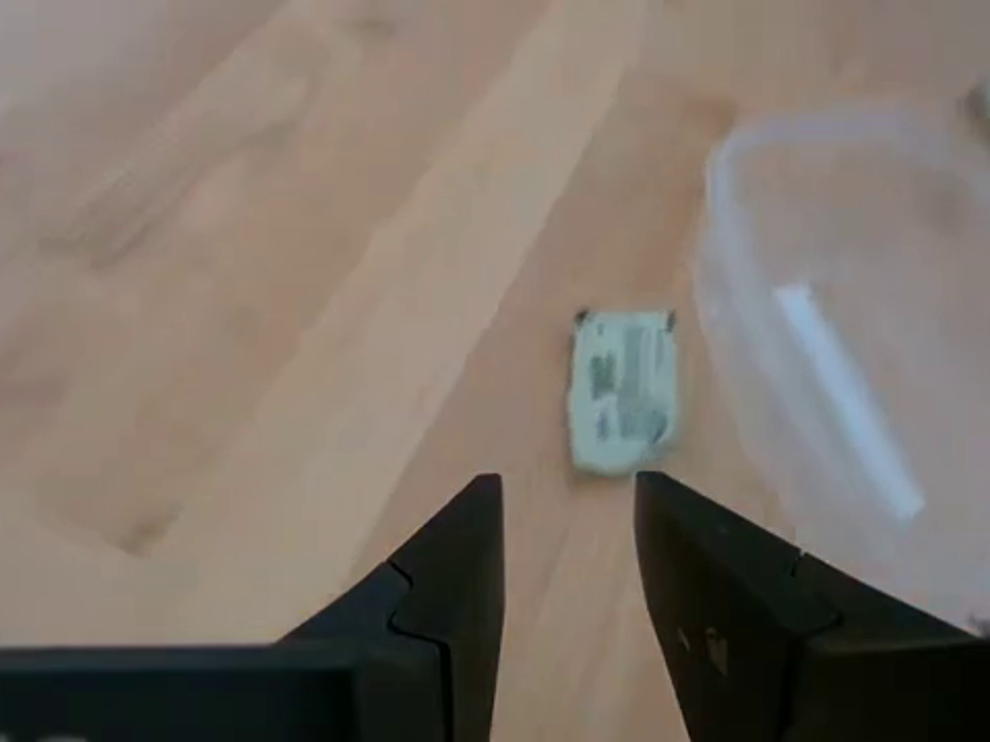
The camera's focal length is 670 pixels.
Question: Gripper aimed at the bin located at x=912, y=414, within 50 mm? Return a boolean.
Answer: False

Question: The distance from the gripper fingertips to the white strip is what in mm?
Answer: 139 mm

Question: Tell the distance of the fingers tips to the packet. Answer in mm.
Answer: 97 mm

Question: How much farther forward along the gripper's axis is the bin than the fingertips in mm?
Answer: 97 mm

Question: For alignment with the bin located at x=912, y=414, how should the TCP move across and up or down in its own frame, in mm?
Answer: Right by 118 mm, down by 27 mm

